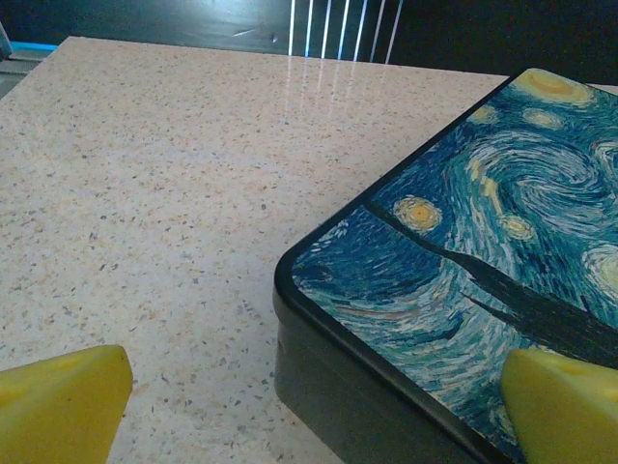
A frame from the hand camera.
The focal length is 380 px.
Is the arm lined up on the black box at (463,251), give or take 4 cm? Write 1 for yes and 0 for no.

0

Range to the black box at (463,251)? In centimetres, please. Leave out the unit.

13.2

